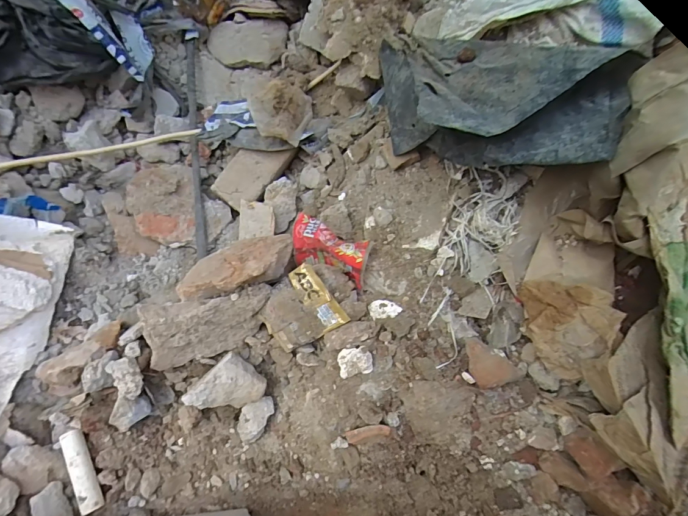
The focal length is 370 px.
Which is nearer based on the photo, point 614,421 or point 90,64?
point 614,421

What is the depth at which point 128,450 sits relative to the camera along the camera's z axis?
446 millimetres

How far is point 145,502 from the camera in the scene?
1.445ft

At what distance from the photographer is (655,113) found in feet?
0.906

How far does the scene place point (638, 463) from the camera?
0.348 meters

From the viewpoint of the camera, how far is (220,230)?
1.813ft

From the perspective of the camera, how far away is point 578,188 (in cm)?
41.0

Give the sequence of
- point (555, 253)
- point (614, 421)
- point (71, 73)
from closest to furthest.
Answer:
point (614, 421) < point (555, 253) < point (71, 73)

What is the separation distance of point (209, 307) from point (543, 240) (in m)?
0.401

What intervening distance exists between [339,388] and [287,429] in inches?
4.07

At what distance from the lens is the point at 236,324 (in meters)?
0.463

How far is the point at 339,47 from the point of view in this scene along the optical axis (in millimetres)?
487

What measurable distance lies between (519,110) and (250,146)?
0.353 meters

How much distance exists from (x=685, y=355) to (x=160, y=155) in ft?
2.300

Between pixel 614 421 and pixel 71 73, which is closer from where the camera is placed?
pixel 614 421

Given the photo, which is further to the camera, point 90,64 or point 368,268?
point 90,64

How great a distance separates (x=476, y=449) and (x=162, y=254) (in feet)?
1.658

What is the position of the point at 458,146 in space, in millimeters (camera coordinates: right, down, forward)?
(133, -130, 426)

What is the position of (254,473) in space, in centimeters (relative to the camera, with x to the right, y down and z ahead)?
(-11.5, 27.7, 47.0)

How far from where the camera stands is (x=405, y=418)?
17.95 inches

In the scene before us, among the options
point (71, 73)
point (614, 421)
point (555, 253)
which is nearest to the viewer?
point (614, 421)

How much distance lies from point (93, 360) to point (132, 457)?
0.418 ft

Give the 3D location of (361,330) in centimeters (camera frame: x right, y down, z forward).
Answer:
(2.1, 8.7, 43.9)
